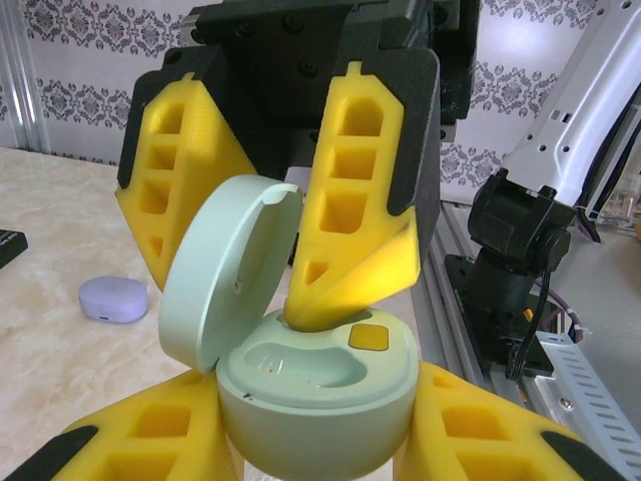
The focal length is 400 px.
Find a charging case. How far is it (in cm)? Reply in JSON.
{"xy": [316, 405], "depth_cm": 6.2}
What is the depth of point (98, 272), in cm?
41.4
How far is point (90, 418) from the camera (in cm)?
6.5
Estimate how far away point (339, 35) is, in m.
0.11
